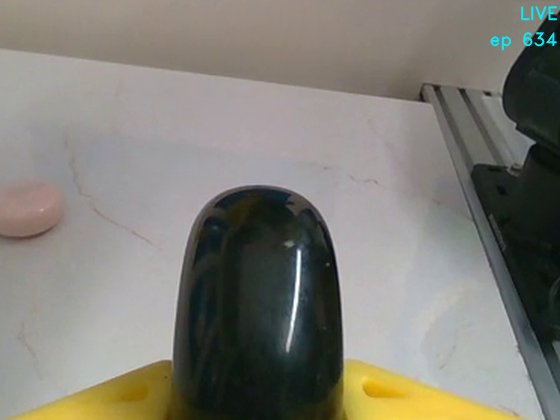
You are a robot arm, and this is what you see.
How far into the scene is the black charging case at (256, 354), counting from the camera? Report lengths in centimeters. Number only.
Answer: 6.2
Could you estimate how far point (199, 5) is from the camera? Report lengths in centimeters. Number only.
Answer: 66.7
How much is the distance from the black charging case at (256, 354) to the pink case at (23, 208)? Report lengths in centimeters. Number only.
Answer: 34.3
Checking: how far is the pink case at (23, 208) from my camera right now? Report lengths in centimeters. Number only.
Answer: 36.5
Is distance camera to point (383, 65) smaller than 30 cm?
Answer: no
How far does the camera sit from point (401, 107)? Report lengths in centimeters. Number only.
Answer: 62.6
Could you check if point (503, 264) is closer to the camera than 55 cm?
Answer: yes
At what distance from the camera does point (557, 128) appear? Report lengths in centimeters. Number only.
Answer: 35.4
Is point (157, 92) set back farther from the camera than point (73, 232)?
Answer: yes
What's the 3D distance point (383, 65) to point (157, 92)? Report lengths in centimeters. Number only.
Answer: 27.0
